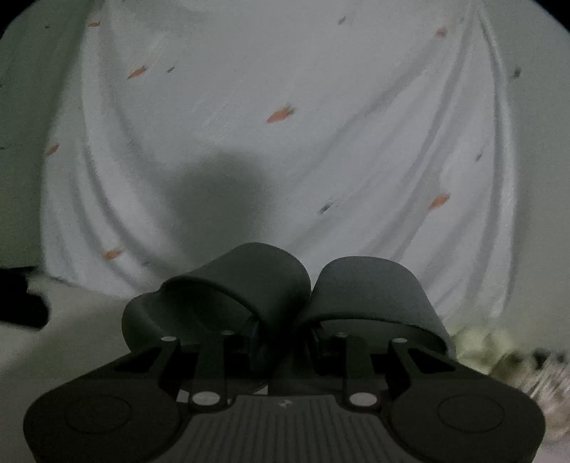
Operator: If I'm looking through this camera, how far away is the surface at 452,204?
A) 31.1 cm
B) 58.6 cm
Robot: B
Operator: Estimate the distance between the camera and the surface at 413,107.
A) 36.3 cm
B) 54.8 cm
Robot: B
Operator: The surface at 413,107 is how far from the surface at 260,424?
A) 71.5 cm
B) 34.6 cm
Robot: A
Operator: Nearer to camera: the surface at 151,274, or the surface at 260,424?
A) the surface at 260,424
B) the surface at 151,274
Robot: A
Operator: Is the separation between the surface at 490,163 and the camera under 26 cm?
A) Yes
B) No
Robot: B
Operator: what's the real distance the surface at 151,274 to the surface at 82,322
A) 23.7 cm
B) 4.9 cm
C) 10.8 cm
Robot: A
